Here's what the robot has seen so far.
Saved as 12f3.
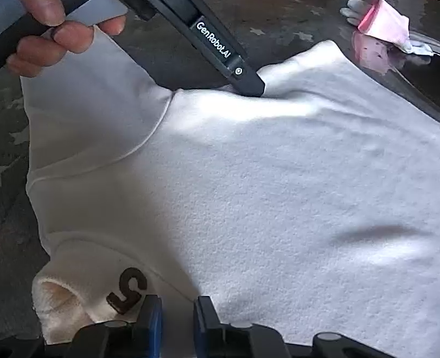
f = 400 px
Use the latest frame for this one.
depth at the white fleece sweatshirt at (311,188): 237 millimetres
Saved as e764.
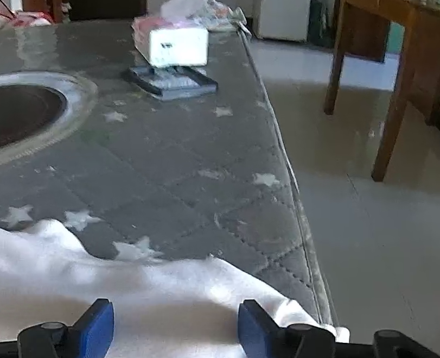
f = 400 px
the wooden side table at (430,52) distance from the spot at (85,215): 2701 millimetres
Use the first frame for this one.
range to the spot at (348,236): 213 millimetres
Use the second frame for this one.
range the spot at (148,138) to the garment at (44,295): 221 millimetres
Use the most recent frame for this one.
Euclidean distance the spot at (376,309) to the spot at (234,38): 846 millimetres
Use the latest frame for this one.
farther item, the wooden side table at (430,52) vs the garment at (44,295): the wooden side table
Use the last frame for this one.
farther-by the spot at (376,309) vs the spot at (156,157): 749 millimetres
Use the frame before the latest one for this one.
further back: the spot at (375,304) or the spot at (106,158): the spot at (106,158)
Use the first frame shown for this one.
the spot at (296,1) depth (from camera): 552 millimetres
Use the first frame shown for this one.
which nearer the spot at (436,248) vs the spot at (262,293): the spot at (262,293)
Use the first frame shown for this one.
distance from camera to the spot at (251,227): 207 millimetres
